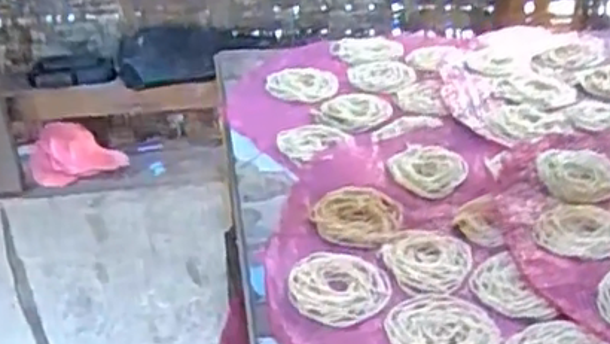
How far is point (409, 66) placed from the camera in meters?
0.912

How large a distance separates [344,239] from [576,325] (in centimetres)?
18.9

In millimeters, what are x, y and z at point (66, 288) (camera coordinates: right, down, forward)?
(-335, 165, 1198)

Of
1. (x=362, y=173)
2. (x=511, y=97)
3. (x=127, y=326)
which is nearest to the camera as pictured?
(x=362, y=173)

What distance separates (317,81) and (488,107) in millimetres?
180

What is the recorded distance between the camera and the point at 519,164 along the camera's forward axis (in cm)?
70.2

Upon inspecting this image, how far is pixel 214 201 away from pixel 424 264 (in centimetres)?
57.8

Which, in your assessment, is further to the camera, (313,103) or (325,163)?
(313,103)

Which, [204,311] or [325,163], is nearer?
[325,163]

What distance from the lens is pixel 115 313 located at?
1.234m

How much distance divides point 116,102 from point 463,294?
66.3 cm

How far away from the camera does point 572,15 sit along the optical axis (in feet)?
3.972

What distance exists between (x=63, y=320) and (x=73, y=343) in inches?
1.73

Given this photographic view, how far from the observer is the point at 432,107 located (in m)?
0.809

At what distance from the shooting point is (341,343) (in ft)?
1.788

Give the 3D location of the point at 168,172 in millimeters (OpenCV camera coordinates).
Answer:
(-182, 1, 1142)

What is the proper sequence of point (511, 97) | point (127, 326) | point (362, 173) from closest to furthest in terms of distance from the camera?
point (362, 173) < point (511, 97) < point (127, 326)

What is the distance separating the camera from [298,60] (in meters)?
0.903

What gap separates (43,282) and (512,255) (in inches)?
30.87

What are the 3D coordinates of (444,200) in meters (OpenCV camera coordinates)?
(0.116, 0.024, 0.685)

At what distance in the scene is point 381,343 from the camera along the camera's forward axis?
539 millimetres

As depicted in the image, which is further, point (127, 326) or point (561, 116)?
point (127, 326)

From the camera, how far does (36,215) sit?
1.132m
